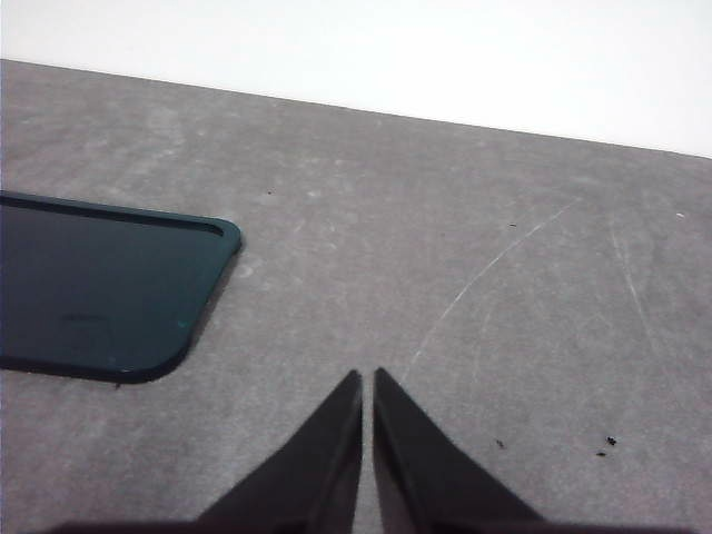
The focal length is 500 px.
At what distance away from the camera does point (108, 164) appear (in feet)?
1.495

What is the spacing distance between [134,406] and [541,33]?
24.24 inches

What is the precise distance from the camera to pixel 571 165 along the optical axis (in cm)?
61.8

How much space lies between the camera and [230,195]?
439 mm

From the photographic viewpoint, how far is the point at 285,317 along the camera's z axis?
313mm

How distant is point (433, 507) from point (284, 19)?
0.663 meters

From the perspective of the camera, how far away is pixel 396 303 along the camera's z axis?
0.340m

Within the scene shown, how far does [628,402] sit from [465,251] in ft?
0.539

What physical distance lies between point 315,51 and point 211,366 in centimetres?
49.8

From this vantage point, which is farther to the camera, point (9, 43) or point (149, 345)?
point (9, 43)

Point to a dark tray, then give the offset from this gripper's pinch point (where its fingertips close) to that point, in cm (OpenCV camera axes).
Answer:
(100, 285), offset (-16.4, -1.7, 18.8)

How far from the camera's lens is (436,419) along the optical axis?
0.261 metres

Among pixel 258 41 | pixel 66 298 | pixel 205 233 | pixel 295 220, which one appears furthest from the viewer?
pixel 258 41

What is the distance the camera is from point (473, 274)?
15.08 inches

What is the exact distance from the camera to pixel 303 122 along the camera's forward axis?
615mm

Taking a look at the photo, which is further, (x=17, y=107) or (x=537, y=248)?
(x=17, y=107)

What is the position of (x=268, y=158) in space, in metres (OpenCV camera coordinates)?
(-0.099, -0.110, 0.514)

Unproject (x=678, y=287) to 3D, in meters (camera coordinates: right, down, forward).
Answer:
(0.252, 0.018, 0.407)
